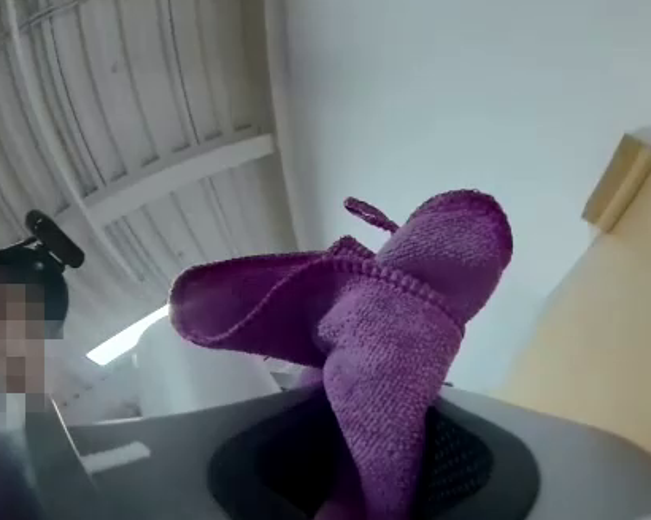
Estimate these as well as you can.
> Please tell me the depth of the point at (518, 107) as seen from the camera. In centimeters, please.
Approximately 47.9 centimeters
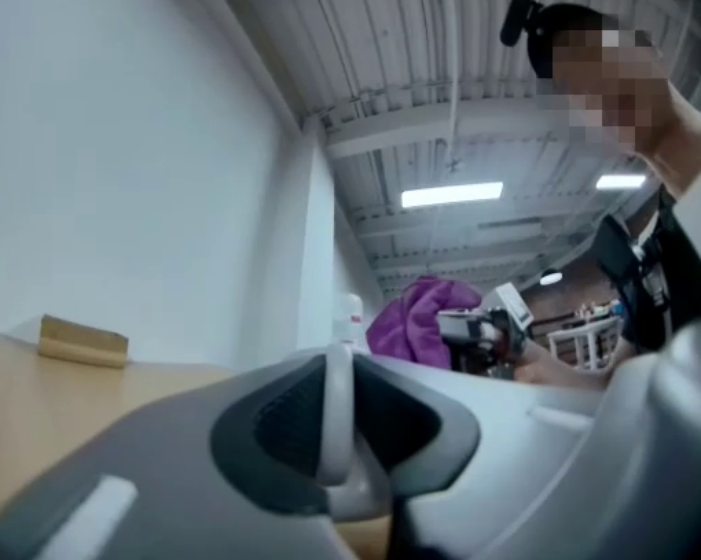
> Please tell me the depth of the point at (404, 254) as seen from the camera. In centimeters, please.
Approximately 501.1 centimeters
